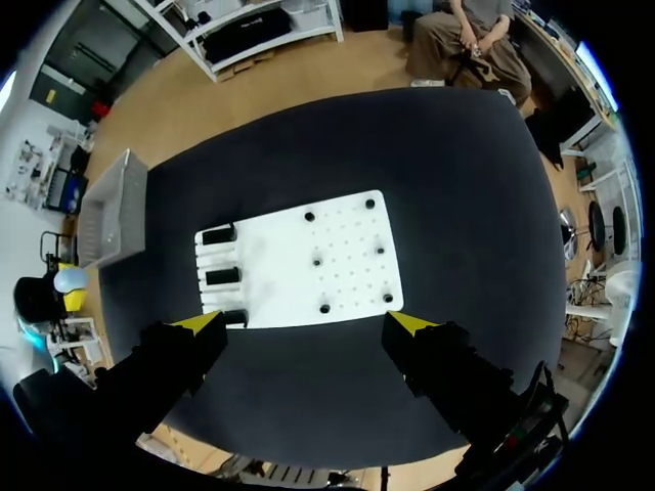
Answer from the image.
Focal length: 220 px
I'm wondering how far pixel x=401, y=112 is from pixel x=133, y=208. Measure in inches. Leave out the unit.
21.7

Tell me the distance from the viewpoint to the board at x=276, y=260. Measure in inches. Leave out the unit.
11.5

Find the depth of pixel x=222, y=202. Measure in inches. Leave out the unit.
13.0

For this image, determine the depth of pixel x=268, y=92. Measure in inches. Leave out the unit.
49.8

